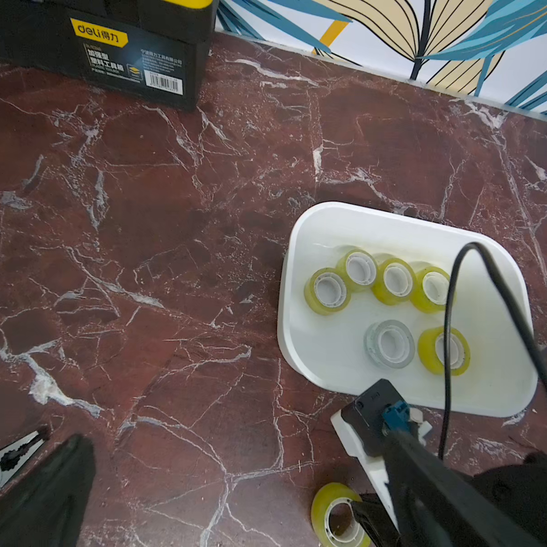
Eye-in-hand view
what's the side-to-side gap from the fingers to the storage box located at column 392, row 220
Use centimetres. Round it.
15 cm to the right to line up with the storage box located at column 392, row 220.
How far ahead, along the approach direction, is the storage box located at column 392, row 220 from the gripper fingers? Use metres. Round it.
Something like 0.23 m.
